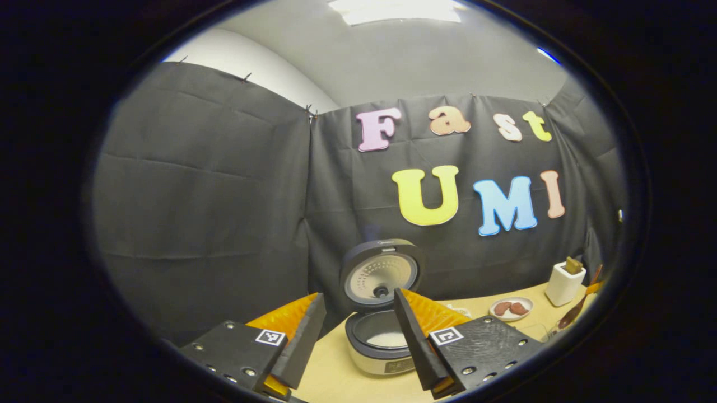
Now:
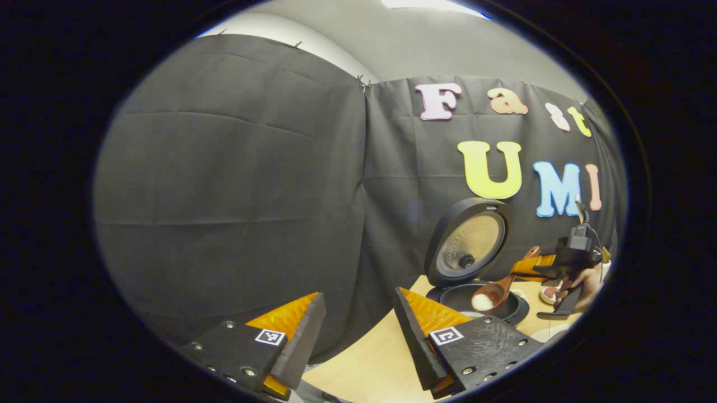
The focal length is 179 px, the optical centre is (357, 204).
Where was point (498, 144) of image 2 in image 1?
[434, 170]
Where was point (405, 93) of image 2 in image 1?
[346, 124]
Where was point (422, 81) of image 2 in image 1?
[364, 108]
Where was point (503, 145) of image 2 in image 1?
[439, 170]
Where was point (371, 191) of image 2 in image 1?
[313, 224]
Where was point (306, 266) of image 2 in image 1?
[257, 294]
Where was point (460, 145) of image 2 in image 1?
[395, 175]
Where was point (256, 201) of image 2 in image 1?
[209, 240]
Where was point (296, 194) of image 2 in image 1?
[241, 233]
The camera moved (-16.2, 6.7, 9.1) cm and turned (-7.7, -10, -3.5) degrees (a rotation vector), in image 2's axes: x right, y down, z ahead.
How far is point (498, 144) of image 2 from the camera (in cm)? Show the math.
In image 1: (434, 170)
Lens distortion: too large to triangulate
Depth ≈ 67.6 cm
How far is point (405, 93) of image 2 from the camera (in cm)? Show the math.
In image 1: (346, 124)
Lens distortion: too large to triangulate
Depth ≈ 98.7 cm
